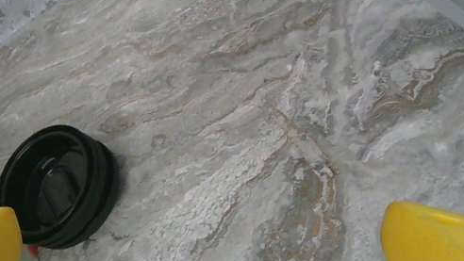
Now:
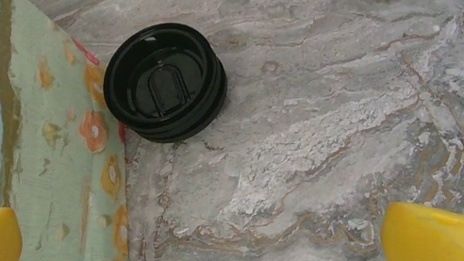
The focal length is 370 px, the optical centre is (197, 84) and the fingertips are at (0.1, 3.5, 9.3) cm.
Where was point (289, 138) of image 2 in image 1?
[185, 208]
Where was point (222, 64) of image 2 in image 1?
[110, 151]
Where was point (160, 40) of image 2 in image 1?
[46, 144]
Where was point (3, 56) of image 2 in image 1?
out of view
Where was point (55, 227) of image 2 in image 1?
out of view
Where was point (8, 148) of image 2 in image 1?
out of view
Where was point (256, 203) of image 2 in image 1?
out of view
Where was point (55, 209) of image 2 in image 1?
out of view
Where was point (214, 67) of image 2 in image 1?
[95, 158]
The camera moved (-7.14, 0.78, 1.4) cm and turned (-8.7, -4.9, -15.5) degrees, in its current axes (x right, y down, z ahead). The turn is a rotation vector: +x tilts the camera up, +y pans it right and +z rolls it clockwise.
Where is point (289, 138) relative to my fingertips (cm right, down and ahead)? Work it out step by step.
Match in image 1: (185, 208)
Lens distortion: small
Without the rotation = (185, 208) rotated by (8.7, 4.9, 15.5) degrees = (192, 145)
Parallax in x = 192 − 289 = -97 px
Pixels from centre = 192 − 197 = -5 px
Depth = (focal length × move right − pixels from centre × move ahead) / parallax = (370 × (-7.14) − (-5) × 1.4) / (-97) = (-2641.8 − (-7)) / (-97) = -2634.8 / (-97) = 27.2 cm
Right of the camera = (x − centre x) × depth / focal length = (289 − 197) × 27.2 / 370 = 6.8 cm
Down from the camera = (y − centre y) × depth / focal length = (138 − 84) × 27.2 / 370 = 4.0 cm
Offset = (right, down, depth) − fingertips = (6.8, 4.0, 27.2) − (0.1, 3.5, 9.3) = (6.7, 0.5, 17.9) cm
Is that point where the fingertips would close? no
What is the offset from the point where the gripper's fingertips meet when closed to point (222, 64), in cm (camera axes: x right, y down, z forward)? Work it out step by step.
Match in image 1: (110, 151)
Lens distortion: small
Without the rotation = (110, 151) rotated by (8.7, 4.9, 15.5) degrees = (136, 73)
Parallax in x = 136 − 222 = -86 px
Pixels from centre = 136 − 197 = -61 px
Depth = (focal length × move right − pixels from centre × move ahead) / parallax = (370 × (-7.14) − (-61) × 1.4) / (-86) = (-2641.8 − (-85.4)) / (-86) = -2556.4 / (-86) = 29.7 cm
Right of the camera = (x − centre x) × depth / focal length = (222 − 197) × 29.7 / 370 = 2.0 cm
Down from the camera = (y − centre y) × depth / focal length = (64 − 84) × 29.7 / 370 = -1.6 cm
Offset = (right, down, depth) − fingertips = (2.0, -1.6, 29.7) − (0.1, 3.5, 9.3) = (1.9, -5.1, 20.4) cm
Is that point where the fingertips would close? no
